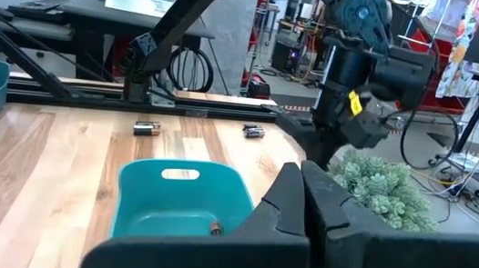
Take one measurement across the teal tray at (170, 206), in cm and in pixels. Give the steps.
Actual span: about 15.1 cm
Edges: (119, 198), (249, 196)
Span in pixels = sqrt((249 - 119)^2 + (198 - 196)^2) = 130 px
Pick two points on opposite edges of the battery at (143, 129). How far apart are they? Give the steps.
Actual span: about 4.9 cm
Edges: (134, 129), (160, 129)
Span in pixels = 160 - 134 = 26 px
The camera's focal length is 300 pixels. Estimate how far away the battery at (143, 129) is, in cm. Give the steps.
Depth = focal length * actual span / span in pixels = 300 * 4.9 / 26 = 56.5 cm
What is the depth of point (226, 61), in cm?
239.3
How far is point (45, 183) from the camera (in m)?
0.401
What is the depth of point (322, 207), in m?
0.071
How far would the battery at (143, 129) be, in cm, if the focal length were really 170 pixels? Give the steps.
Depth = focal length * actual span / span in pixels = 170 * 4.9 / 26 = 32.0 cm
